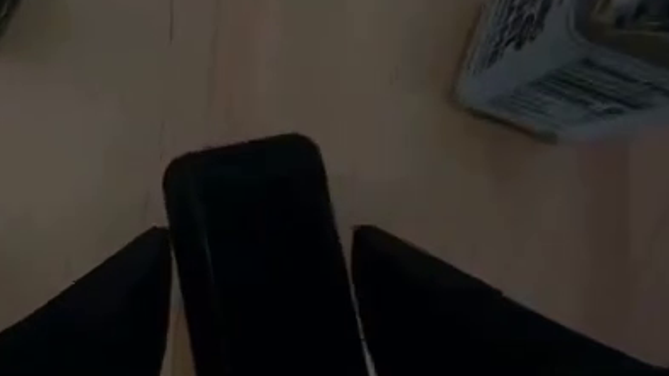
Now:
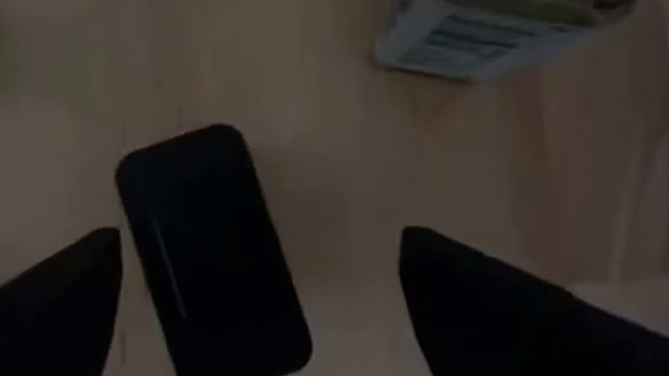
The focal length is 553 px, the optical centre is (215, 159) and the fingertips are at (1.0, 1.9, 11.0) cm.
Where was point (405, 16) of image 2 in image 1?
[517, 53]
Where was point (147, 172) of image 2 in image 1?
[203, 175]
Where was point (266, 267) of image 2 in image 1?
[333, 310]
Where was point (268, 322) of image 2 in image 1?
out of view
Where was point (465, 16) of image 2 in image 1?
[601, 61]
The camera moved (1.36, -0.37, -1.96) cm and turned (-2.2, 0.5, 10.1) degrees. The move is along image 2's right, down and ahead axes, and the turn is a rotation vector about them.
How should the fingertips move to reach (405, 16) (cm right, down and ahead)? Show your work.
In image 1: (517, 53)
Lens distortion: small
Corrected for the turn = (517, 53) rotated by (2.2, -0.5, -10.1) degrees = (489, -20)
Disparity in x = 489 - 405 = 84 px
Pixels from centre = 489 - 215 = 274 px
Depth = (focal length · move right - pixels from centre · move ahead) / disparity = (553 · 1.36 - 274 · (-1.96)) / 84 = (752.08 - (-537.04)) / 84 = 1289.12 / 84 = 15.3 cm
Right of the camera = (x - centre x) · depth / focal length = (405 - 215) · 15.3 / 553 = 5.3 cm
Down from the camera = (y - centre y) · depth / focal length = (16 - 159) · 15.3 / 553 = -4.0 cm
From the fingertips = (right, down, depth) - fingertips = (5.3, -4.0, 15.3) - (1.0, 1.9, 11.0) = (4.3, -5.9, 4.3) cm
Is that point where the fingertips would close? no
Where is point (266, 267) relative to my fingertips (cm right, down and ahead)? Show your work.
In image 1: (333, 310)
Lens distortion: small
Corrected for the turn = (333, 310) rotated by (2.2, -0.5, -10.1) degrees = (349, 265)
Disparity in x = 349 - 266 = 83 px
Pixels from centre = 349 - 215 = 134 px
Depth = (focal length · move right - pixels from centre · move ahead) / disparity = (553 · 1.36 - 134 · (-1.96)) / 83 = (752.08 - (-262.64)) / 83 = 1014.72 / 83 = 12.2 cm
Right of the camera = (x - centre x) · depth / focal length = (266 - 215) · 12.2 / 553 = 1.1 cm
Down from the camera = (y - centre y) · depth / focal length = (267 - 159) · 12.2 / 553 = 2.4 cm
From the fingertips = (right, down, depth) - fingertips = (1.1, 2.4, 12.2) - (1.0, 1.9, 11.0) = (0.1, 0.5, 1.2) cm
Is that point where the fingertips would close? maybe
